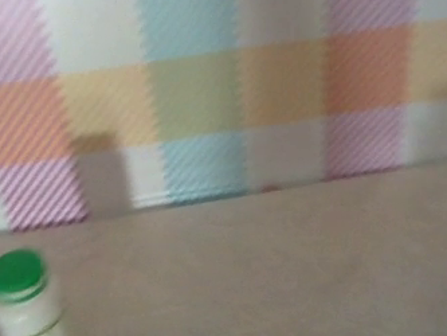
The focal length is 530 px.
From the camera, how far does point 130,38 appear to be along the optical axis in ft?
1.585

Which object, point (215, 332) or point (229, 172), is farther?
point (229, 172)

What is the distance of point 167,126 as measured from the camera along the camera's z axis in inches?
21.14

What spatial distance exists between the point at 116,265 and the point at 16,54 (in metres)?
0.220

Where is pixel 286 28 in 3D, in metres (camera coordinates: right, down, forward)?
(0.060, -0.134, 0.507)

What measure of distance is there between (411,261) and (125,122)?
0.979 ft

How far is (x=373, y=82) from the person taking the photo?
55.5 centimetres

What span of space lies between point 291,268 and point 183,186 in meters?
0.154

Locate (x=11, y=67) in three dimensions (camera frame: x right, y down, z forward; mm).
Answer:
(-198, -94, 476)

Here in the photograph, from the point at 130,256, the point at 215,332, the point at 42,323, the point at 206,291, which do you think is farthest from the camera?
the point at 130,256

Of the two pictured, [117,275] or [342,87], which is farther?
[342,87]

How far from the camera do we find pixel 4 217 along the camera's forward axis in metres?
0.555

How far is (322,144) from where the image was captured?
0.582 meters

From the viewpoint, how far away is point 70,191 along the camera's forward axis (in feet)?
1.819

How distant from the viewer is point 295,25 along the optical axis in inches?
19.98

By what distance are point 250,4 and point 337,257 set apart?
247 mm

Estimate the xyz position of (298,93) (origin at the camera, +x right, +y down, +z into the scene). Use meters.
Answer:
(0.076, -0.077, 0.545)

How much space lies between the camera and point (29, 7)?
1.481 feet

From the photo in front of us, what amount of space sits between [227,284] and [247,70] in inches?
8.09

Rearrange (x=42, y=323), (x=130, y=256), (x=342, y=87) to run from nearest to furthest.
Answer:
(x=42, y=323)
(x=130, y=256)
(x=342, y=87)

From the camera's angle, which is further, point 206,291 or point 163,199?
point 163,199

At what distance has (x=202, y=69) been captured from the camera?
0.513m

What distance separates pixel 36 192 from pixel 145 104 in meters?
0.153
